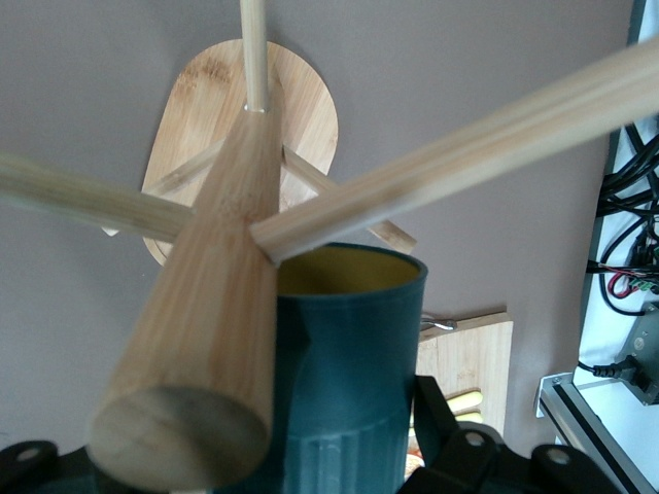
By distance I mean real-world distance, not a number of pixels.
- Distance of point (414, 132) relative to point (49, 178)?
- Around 29.3 cm.
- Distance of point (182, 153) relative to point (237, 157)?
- Around 20.9 cm.
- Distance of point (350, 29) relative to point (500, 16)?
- Around 11.2 cm.
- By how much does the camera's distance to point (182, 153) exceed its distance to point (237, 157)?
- Around 18.5 cm.
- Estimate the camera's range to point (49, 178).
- Around 7.5 cm.
